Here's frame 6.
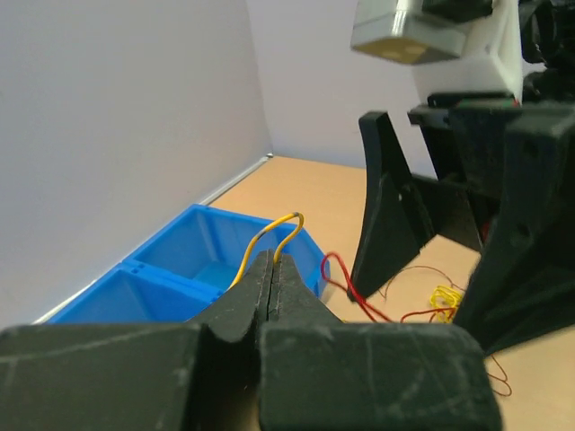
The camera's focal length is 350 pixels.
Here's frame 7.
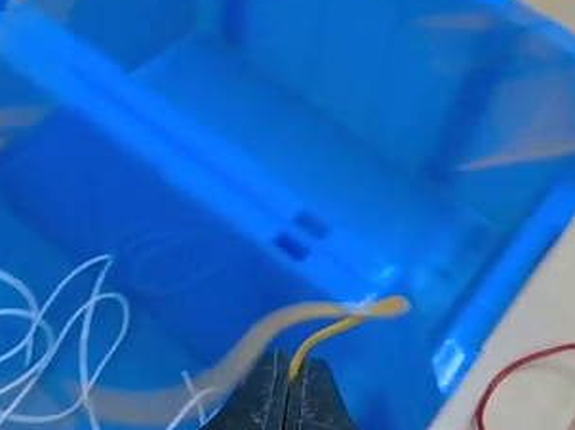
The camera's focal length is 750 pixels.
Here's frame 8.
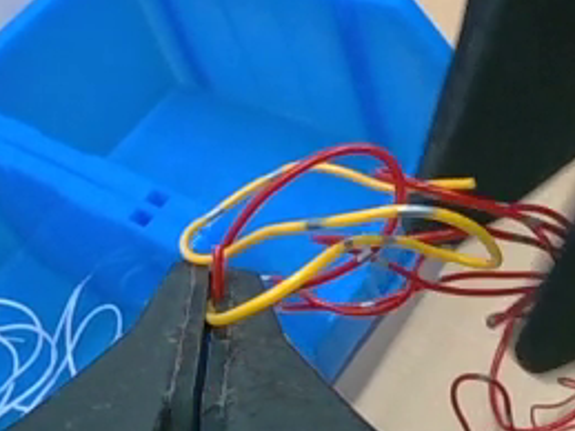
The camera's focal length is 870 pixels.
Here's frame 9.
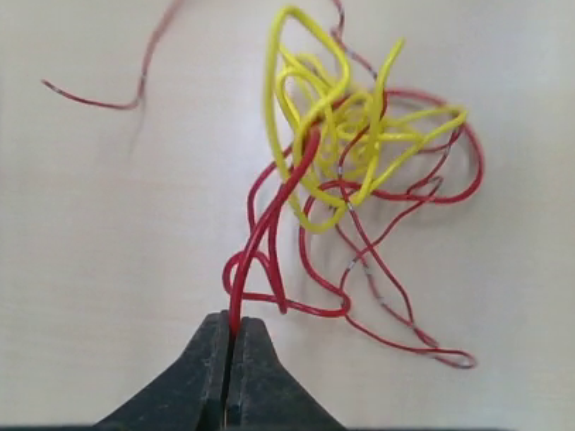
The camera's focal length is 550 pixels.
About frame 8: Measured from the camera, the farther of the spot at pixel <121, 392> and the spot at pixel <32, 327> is the spot at pixel <32, 327>.
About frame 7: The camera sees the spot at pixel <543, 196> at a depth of 33.0 cm.
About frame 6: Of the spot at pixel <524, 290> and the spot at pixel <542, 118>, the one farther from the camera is the spot at pixel <524, 290>.
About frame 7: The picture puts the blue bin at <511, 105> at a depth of 32.1 cm.
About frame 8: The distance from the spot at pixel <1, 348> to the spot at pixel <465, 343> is 24.1 cm.
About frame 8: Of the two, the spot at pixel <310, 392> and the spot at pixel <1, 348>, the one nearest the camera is the spot at pixel <310, 392>.
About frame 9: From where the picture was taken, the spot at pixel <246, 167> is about 24.9 cm away.
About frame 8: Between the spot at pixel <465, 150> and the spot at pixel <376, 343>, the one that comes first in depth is the spot at pixel <465, 150>.
